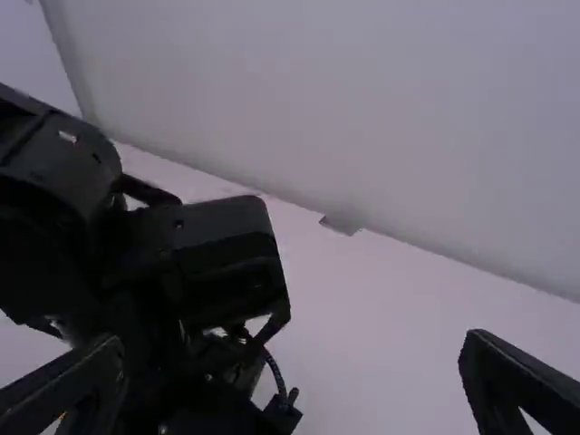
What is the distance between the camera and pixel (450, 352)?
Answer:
That's 15.5 in.
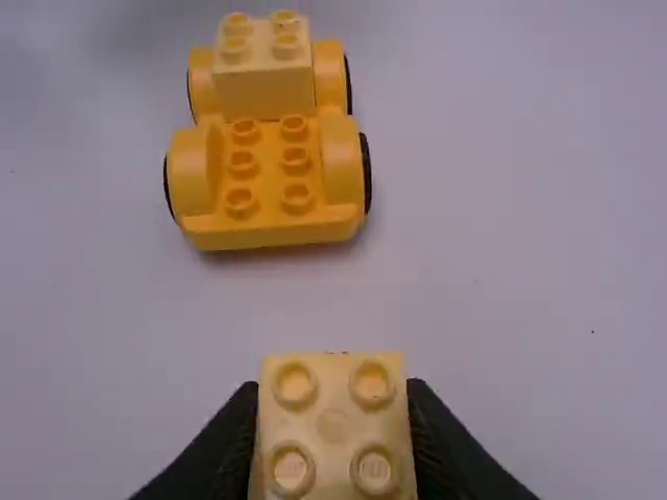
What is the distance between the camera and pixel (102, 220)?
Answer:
That's 5.7 in.
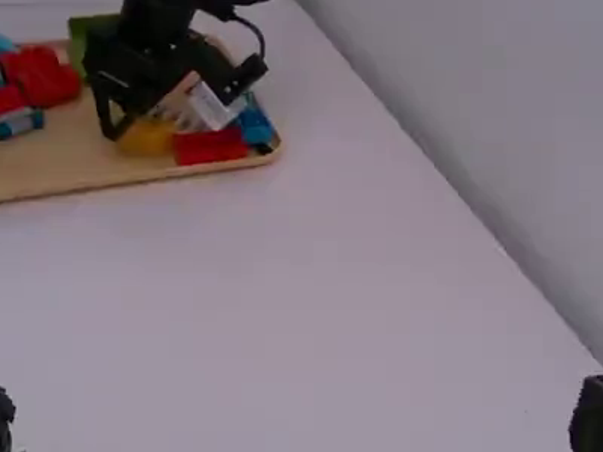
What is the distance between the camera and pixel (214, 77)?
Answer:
That's 19.1 in.
